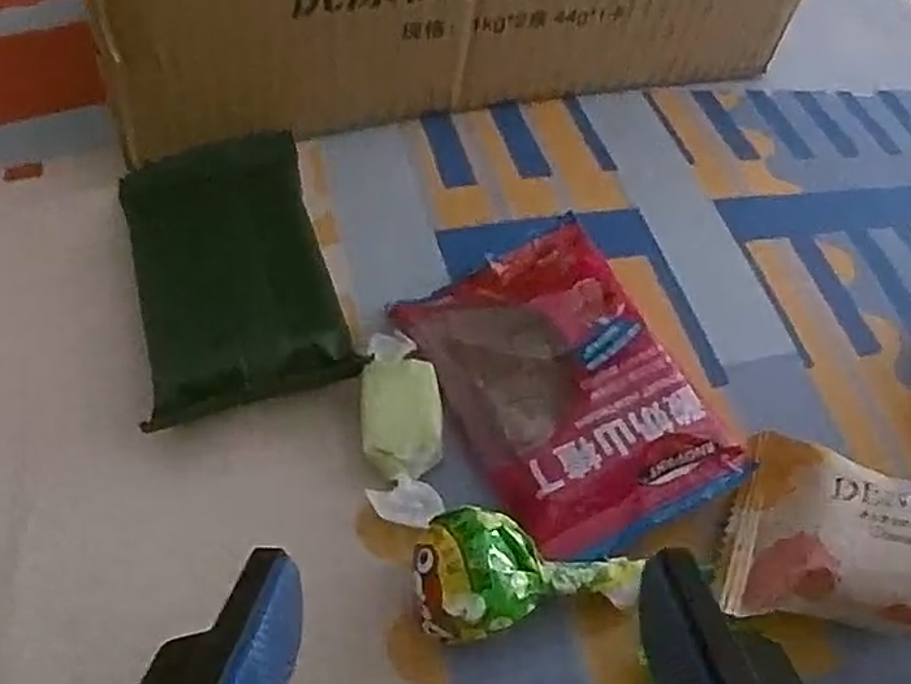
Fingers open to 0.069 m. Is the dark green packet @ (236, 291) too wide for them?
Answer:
nope
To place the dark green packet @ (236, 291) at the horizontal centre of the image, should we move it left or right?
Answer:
right
